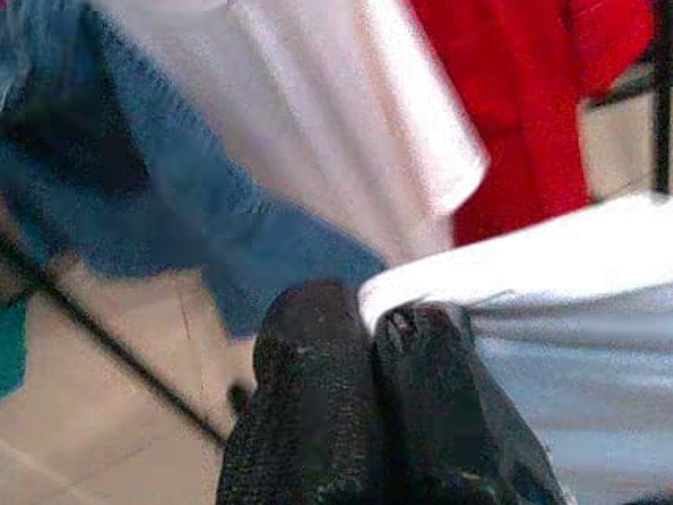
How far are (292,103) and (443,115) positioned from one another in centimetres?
12.9

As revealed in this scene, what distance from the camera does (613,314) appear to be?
92 millimetres

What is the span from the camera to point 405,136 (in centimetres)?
48.8

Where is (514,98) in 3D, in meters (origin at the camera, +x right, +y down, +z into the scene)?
(0.149, -0.128, 0.545)

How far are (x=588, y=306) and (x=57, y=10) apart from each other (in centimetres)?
40.5

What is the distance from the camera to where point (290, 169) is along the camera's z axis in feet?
1.954

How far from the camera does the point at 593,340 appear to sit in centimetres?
9.5

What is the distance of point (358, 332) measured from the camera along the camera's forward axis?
7.8 centimetres

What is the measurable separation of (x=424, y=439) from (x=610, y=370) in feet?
0.163

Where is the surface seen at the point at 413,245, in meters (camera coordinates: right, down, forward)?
(0.072, -0.006, 0.605)

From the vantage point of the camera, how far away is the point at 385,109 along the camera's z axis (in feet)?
1.575

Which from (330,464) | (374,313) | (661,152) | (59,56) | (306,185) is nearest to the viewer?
(330,464)

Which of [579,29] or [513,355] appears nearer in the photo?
[513,355]

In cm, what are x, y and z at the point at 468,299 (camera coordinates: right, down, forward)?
(1.7, 0.6, 8.4)

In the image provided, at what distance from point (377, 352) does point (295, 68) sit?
1.471 ft

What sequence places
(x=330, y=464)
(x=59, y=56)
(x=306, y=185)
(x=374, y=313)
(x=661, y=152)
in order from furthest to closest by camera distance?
(x=661, y=152) > (x=306, y=185) > (x=59, y=56) > (x=374, y=313) > (x=330, y=464)

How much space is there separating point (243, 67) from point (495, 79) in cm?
20.8

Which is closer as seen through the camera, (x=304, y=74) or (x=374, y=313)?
(x=374, y=313)

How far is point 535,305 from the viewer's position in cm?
8.8

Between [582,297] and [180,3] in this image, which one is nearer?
[582,297]

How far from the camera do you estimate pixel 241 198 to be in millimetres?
465

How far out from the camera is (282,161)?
592 millimetres
